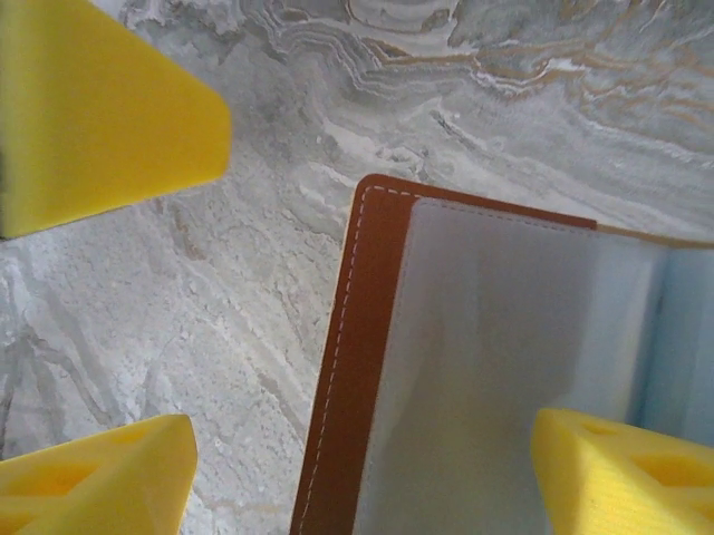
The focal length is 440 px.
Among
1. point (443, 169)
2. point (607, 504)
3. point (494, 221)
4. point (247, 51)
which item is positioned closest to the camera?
point (607, 504)

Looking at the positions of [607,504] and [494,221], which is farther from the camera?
[494,221]

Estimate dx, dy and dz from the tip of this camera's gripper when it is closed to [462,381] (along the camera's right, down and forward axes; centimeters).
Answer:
(2.2, -1.0, 0.2)

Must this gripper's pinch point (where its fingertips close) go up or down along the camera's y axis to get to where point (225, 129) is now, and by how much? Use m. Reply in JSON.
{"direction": "up", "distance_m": 0.062}

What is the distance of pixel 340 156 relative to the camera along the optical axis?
0.520 ft

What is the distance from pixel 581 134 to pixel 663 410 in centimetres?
7.3

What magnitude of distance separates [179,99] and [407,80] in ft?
0.308

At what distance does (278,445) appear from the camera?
6.35 inches

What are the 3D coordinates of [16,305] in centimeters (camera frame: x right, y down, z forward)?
(-21.9, 2.4, 27.5)

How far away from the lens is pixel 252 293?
17.4 centimetres

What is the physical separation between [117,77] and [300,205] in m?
0.103

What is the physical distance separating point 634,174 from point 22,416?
33.0 centimetres

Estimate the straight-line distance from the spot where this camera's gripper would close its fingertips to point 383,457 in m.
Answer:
0.008

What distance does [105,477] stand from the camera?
0.216 feet

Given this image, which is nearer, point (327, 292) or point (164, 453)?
point (164, 453)

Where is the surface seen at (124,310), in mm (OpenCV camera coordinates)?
(-117, 21, 217)

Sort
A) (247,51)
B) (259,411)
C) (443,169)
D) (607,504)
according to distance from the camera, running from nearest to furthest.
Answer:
(607,504) → (443,169) → (259,411) → (247,51)

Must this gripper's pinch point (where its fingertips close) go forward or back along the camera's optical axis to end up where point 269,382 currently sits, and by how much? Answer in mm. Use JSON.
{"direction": "forward", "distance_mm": 73}

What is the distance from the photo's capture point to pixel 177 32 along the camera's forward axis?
21.5 cm

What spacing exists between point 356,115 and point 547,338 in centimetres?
10.2

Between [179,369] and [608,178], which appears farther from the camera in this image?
[179,369]

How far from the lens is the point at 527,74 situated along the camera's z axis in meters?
0.127

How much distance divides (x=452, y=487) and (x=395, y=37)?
0.463ft

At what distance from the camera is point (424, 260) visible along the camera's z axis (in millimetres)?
94

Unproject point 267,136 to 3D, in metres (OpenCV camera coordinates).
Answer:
(-0.037, -0.054, 0.178)

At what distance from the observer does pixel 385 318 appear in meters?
0.095

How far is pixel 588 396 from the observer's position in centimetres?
9.9
